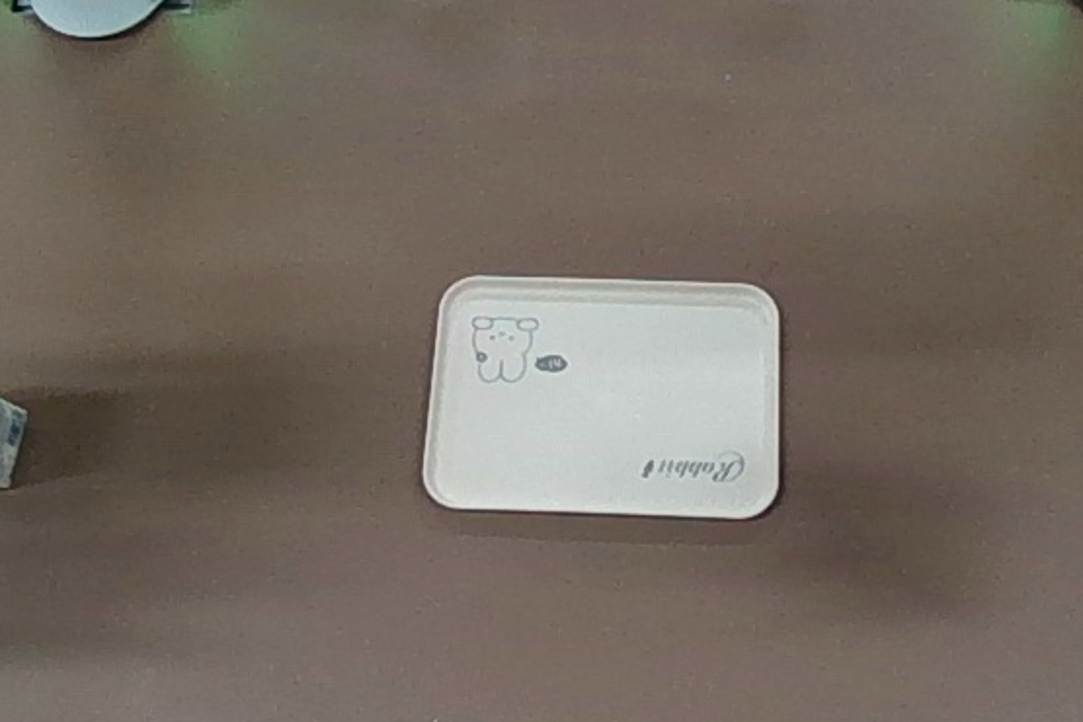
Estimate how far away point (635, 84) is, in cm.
123.9
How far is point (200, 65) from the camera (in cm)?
127.6
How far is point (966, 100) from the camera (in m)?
1.240
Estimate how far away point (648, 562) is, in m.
1.084
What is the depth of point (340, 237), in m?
1.205
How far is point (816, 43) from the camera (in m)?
1.267
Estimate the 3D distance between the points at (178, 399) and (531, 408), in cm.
31.6
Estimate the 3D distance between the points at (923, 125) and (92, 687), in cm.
90.1
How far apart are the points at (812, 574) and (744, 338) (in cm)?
22.5
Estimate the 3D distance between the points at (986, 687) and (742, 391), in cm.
32.0
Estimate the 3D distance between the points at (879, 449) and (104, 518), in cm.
67.4
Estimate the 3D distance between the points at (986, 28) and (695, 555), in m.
0.612
